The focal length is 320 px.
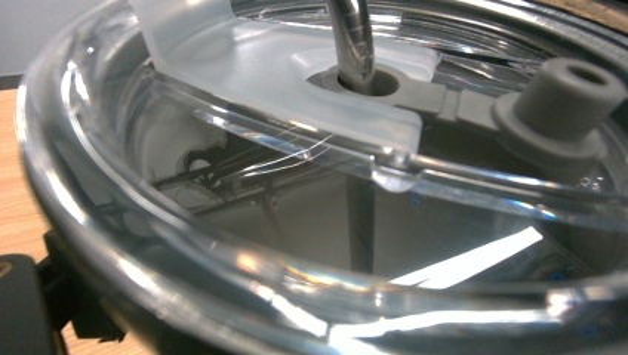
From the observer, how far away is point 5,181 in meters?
0.271

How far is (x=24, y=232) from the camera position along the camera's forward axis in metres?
0.237

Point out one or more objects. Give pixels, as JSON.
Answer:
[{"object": "see-through lid", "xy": [296, 67]}, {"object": "metal straw", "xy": [353, 37]}]

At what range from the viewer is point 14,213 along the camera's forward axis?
24.8cm

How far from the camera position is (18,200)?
0.846ft

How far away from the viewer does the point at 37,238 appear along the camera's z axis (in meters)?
0.235
